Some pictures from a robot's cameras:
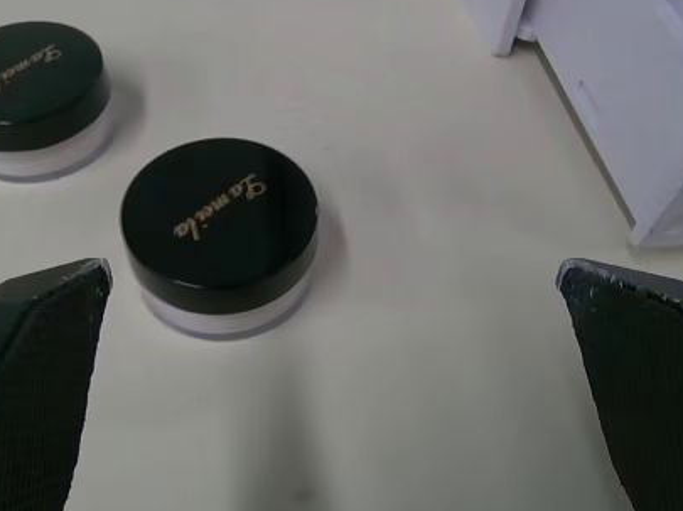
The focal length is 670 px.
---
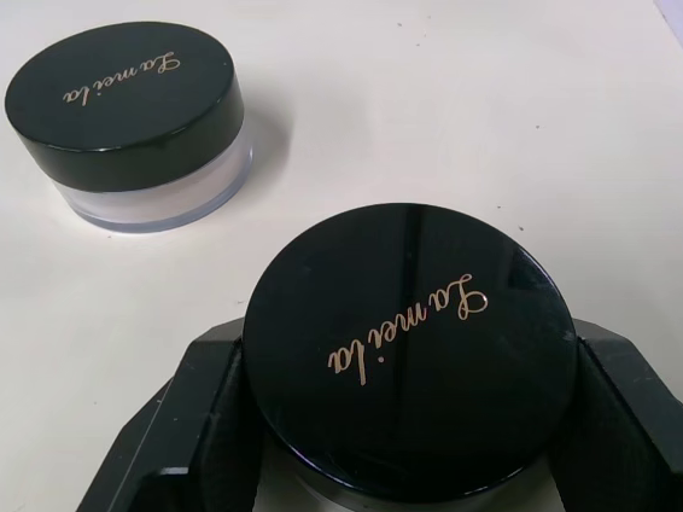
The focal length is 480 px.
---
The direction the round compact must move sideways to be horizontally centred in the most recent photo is right.
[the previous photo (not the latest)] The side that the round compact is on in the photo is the left.
